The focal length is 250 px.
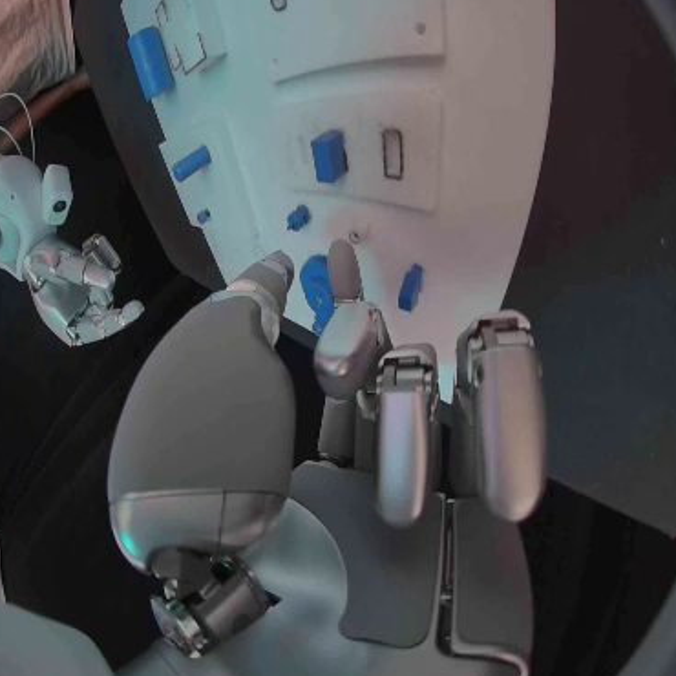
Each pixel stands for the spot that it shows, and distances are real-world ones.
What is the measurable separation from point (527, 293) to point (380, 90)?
0.435ft

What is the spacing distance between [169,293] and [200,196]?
95.4 cm

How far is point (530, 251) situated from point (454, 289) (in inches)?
2.33

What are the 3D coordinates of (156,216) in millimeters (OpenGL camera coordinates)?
(-395, 212, -428)

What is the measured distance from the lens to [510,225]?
117 mm

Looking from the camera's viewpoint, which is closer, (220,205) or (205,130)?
(205,130)

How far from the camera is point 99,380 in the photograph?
793 millimetres

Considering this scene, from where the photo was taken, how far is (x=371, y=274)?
8.21 inches

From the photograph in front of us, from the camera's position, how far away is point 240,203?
224 millimetres

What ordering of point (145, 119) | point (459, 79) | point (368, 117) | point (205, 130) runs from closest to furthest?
point (459, 79), point (368, 117), point (205, 130), point (145, 119)

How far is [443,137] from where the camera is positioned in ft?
0.358

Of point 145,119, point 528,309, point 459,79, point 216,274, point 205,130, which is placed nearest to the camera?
point 459,79

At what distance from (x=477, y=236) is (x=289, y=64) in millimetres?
141

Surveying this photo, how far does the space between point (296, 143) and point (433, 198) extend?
0.098 meters

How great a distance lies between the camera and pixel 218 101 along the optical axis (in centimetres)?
16.3

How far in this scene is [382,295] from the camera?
217mm

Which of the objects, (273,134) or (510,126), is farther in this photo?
(273,134)

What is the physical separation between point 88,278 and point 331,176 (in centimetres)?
22.0

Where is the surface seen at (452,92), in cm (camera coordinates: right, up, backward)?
(5.8, 9.4, -9.2)

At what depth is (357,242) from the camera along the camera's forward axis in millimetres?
192

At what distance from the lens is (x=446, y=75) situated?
0.088m

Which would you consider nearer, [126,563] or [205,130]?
[205,130]

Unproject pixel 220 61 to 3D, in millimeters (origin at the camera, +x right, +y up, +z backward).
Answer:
(-89, 176, -135)
